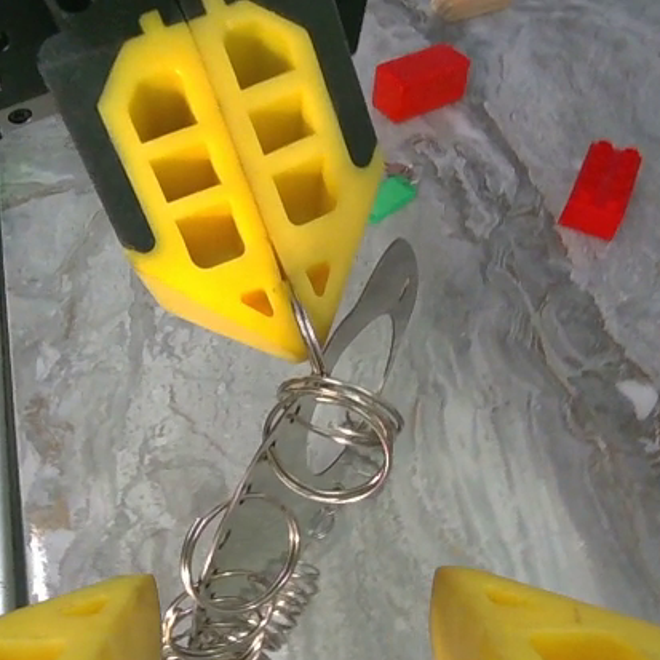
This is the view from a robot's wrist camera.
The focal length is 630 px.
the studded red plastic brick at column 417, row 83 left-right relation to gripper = right
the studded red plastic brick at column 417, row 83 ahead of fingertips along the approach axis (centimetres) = 38.3
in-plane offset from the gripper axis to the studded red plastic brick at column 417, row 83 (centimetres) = 8.5 to the right, 6.5 up
